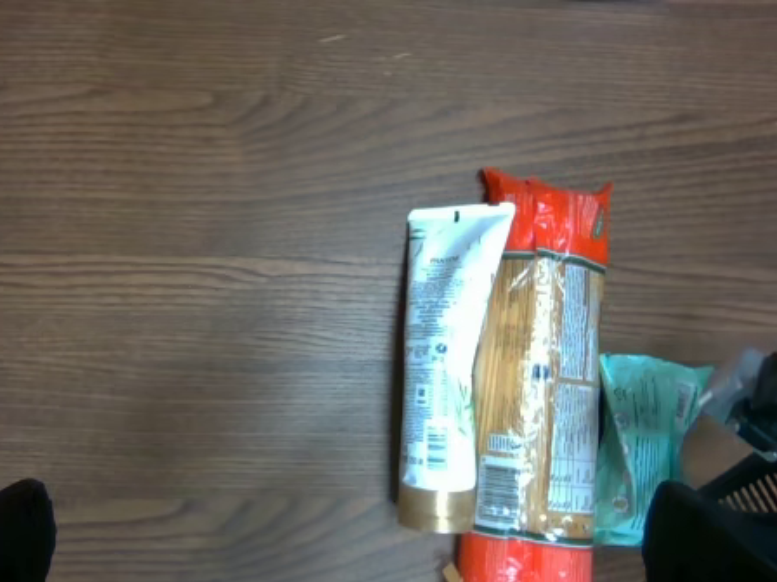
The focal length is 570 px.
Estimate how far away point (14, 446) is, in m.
0.36
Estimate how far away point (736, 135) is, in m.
0.44
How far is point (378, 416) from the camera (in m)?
0.39
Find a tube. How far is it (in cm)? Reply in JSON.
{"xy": [458, 234], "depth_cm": 37.3}
